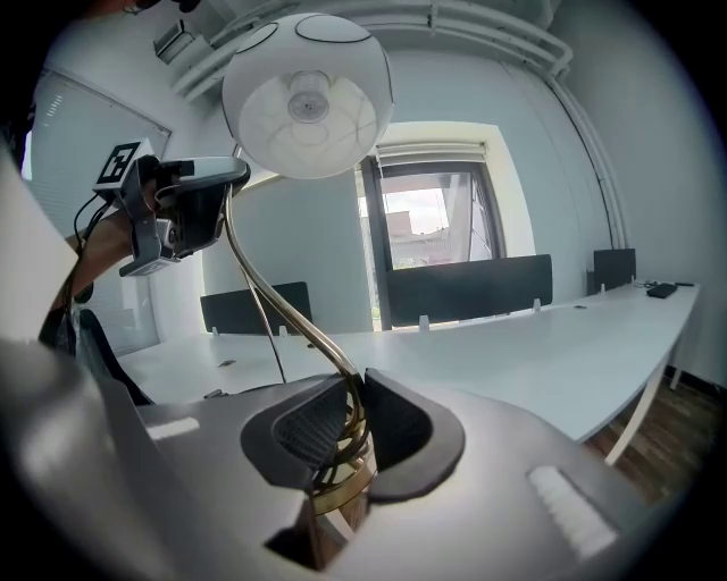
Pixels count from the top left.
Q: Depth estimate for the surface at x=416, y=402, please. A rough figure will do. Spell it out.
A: Seven centimetres.
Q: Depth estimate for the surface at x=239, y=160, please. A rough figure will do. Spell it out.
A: Fourteen centimetres.
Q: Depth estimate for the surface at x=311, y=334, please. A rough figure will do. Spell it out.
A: Ten centimetres.
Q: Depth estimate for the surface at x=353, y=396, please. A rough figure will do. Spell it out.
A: Ten centimetres.
